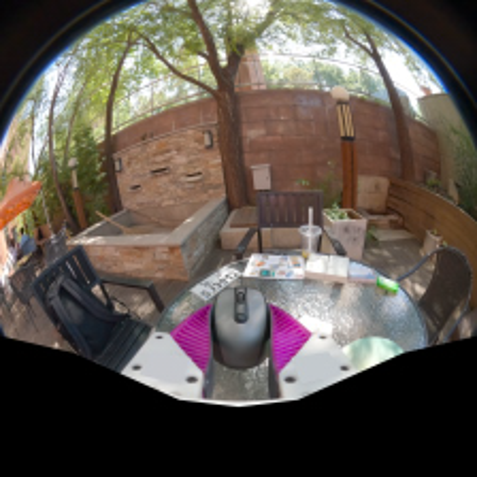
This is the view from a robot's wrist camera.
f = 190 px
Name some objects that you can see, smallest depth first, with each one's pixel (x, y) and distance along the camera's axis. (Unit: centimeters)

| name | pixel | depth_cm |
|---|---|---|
| pale green round object | [363, 354] | 27.9 |
| bright green object | [386, 284] | 44.4 |
| open book | [318, 267] | 59.1 |
| clear plastic cup | [309, 235] | 65.1 |
| colorful magazine | [260, 265] | 69.5 |
| black patio chair | [275, 209] | 131.9 |
| white planter box | [352, 231] | 166.3 |
| wooden lamp post | [348, 152] | 179.9 |

